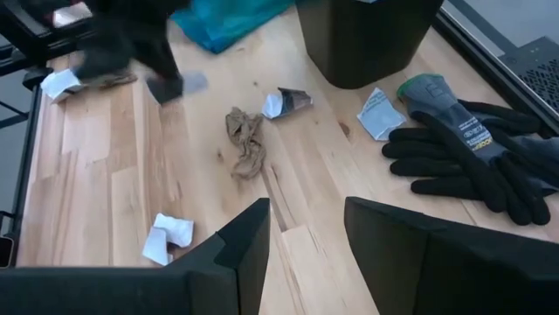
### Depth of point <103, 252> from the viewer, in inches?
The camera is 15.0 in from point <103, 252>.

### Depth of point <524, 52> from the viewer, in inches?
The camera is 26.5 in from point <524, 52>.

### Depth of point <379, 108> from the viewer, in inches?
The camera is 15.6 in from point <379, 108>.

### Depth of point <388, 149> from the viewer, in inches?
The camera is 14.9 in from point <388, 149>.

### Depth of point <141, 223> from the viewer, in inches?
The camera is 15.5 in from point <141, 223>.

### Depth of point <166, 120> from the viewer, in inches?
The camera is 18.8 in from point <166, 120>.

